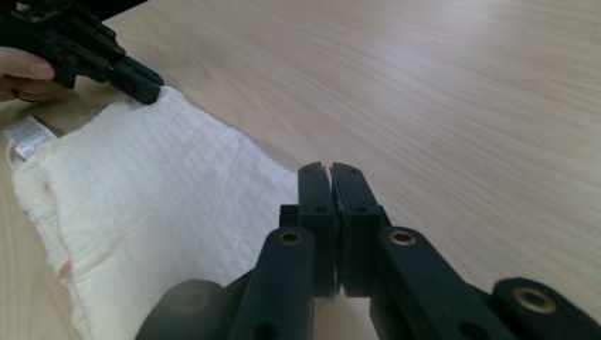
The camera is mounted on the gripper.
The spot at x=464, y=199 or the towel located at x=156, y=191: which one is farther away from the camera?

towel located at x=156, y=191

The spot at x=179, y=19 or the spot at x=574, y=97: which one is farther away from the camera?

spot at x=179, y=19

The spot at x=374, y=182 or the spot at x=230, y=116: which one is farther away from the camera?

spot at x=230, y=116

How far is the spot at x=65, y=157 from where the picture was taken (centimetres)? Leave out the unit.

25.6

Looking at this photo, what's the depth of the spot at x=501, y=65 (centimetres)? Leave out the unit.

24.4

